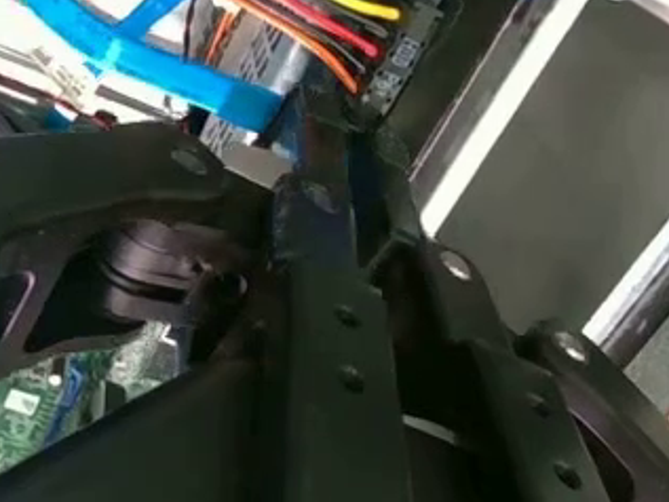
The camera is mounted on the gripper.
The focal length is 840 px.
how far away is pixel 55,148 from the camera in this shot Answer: 9.9 cm.
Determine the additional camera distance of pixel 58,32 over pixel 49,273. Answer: 5.4 cm.
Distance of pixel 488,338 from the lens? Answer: 11.6 cm.
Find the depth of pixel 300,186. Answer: 12.3 cm.
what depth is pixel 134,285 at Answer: 11.1 cm.
